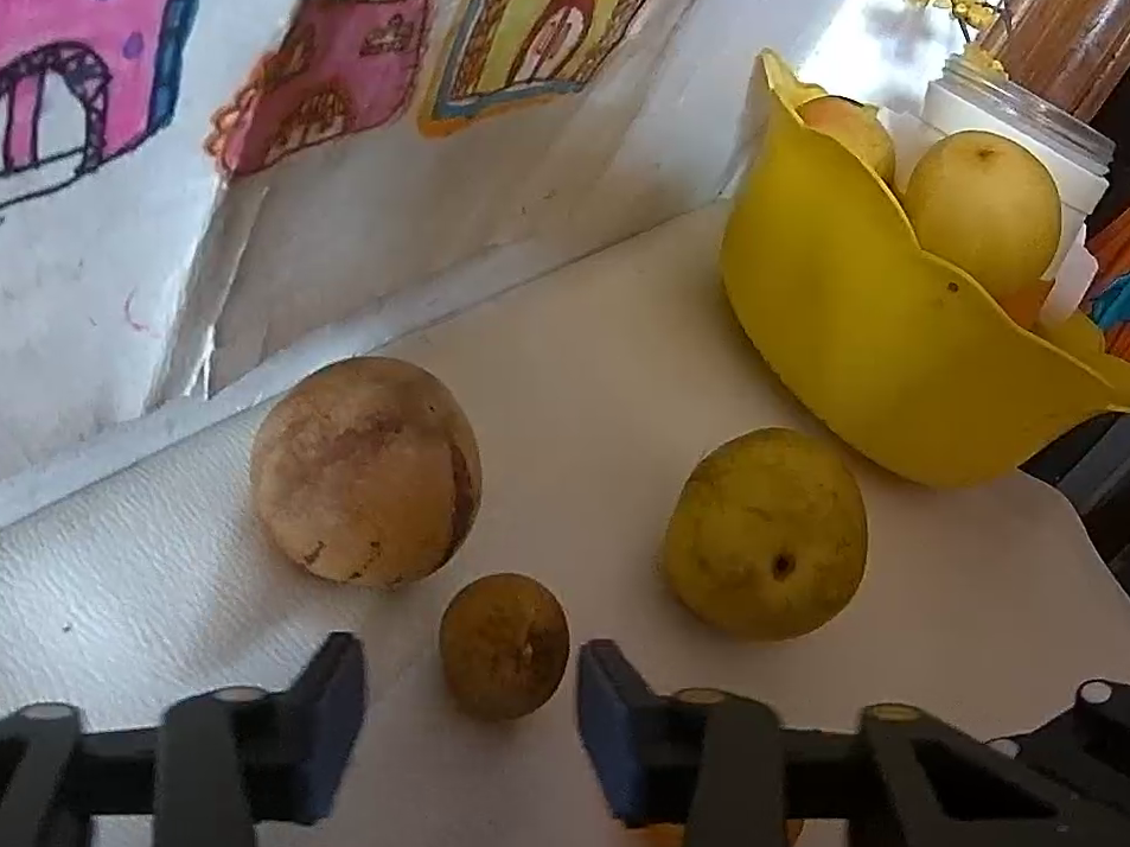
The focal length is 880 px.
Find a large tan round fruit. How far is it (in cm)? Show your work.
Pixel: (365, 472)
Endpoints: (250, 473), (479, 473)
Apparent span = 479 − 250 = 229 px
True span ≈ 4.5 cm
Distance = focal length × true span / apparent span = 880 × 4.5 / 229 = 17.3 cm
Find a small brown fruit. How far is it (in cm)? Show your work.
Pixel: (503, 662)
Endpoints: (504, 573), (504, 724)
Apparent span = 724 − 573 = 151 px
True span ≈ 3.0 cm
Distance = focal length × true span / apparent span = 880 × 3.0 / 151 = 17.5 cm
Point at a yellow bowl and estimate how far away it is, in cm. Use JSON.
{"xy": [888, 360], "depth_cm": 28.3}
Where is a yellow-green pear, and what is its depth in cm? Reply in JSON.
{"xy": [764, 532], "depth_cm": 19.8}
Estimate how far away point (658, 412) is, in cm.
28.5
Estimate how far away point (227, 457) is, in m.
0.186
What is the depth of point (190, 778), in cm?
8.0
